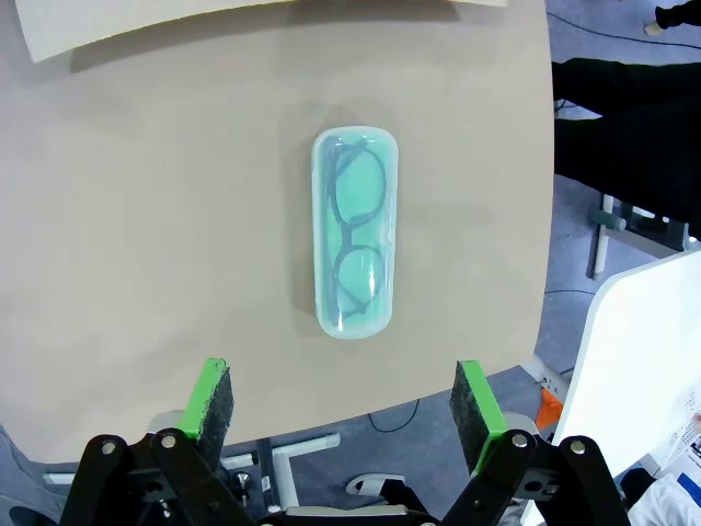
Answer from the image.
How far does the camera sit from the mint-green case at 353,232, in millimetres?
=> approximately 289 millimetres
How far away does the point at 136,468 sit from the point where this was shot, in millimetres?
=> approximately 82 millimetres
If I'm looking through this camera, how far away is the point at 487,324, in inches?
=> approximately 15 inches
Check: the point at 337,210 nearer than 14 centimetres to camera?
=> no
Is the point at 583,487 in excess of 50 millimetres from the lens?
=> yes
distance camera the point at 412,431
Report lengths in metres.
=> approximately 1.47 metres
